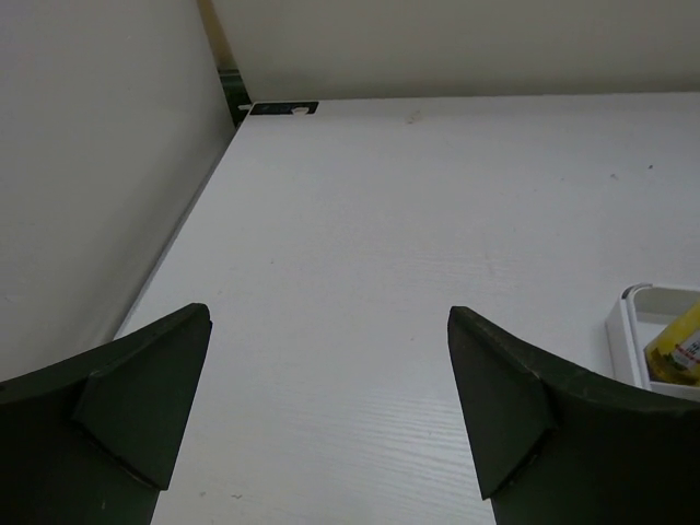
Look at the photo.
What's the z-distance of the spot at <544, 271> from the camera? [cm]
42.1 centimeters
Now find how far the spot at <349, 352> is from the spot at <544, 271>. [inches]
8.2 inches
